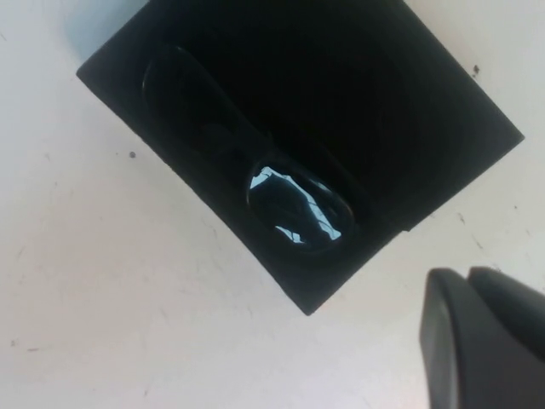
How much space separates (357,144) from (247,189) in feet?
0.194

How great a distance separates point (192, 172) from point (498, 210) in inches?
6.78

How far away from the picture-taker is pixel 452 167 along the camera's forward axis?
253 mm

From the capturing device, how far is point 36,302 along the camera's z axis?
0.288m

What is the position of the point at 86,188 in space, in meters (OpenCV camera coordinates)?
(-0.099, -0.012, 0.285)

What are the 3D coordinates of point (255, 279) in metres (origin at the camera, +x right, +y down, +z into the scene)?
(-0.005, 0.040, 0.290)

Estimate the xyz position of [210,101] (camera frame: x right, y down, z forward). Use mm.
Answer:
(-27, -55, 258)

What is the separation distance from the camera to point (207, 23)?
0.836 feet

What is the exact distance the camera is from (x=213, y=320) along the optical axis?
291mm

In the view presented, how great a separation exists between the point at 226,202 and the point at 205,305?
0.066 m

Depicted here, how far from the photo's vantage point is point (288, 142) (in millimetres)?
257

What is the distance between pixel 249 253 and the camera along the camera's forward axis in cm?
28.9

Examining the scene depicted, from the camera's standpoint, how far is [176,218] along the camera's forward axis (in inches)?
11.32

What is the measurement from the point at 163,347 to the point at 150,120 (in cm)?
12.7

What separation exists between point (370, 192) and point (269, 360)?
11.3 centimetres

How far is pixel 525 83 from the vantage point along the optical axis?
28.7 centimetres

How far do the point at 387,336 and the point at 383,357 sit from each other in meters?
0.013

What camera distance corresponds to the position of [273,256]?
26.3cm
